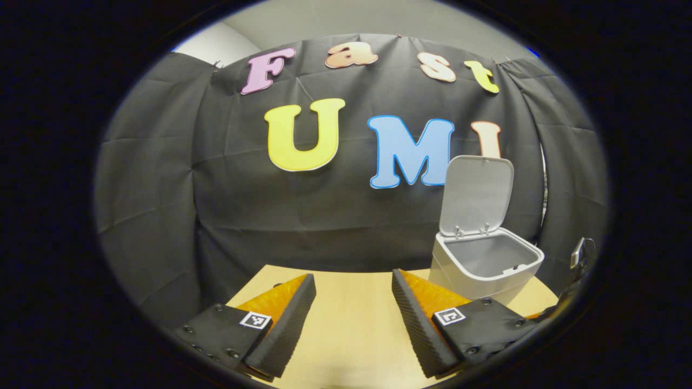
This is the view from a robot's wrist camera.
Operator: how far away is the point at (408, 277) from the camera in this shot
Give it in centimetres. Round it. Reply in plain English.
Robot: The distance from the camera to the point at (408, 277) is 11 centimetres.
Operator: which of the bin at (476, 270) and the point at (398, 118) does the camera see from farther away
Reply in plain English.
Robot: Of the two, the bin at (476, 270) and the point at (398, 118), the farther is the point at (398, 118).
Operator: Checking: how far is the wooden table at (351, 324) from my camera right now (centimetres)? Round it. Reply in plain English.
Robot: The estimated depth of the wooden table at (351, 324) from the camera is 36 centimetres.
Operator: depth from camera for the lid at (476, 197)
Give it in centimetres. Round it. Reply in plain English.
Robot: As far as I can tell, the lid at (476, 197) is 32 centimetres from the camera.
